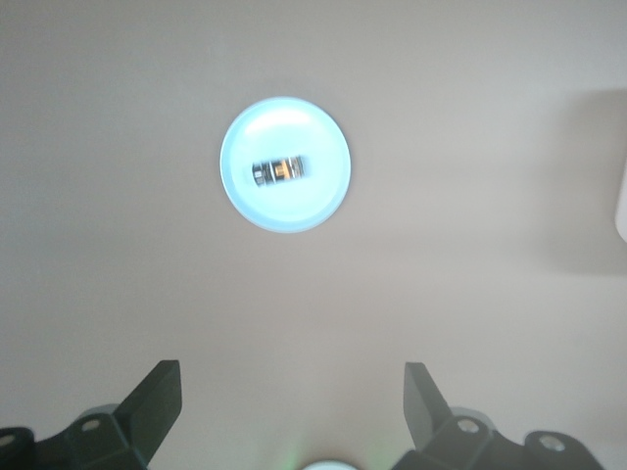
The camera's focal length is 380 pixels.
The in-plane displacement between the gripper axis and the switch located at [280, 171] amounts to 4 cm to the left and 12 cm up.
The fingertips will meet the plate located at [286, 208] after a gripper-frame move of 4 cm to the left, 7 cm up and 41 cm forward.
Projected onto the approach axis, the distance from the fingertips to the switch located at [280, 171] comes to 37 cm.
